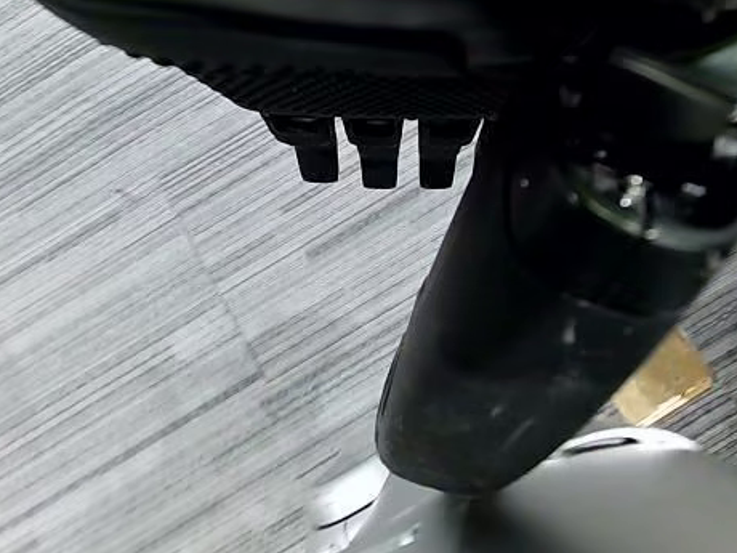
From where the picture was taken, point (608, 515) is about 9 cm away.
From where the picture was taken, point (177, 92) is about 71 cm away.
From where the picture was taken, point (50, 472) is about 67 cm away.
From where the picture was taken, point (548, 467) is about 11 cm away.
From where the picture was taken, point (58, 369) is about 68 cm away.
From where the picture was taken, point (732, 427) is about 55 cm away.
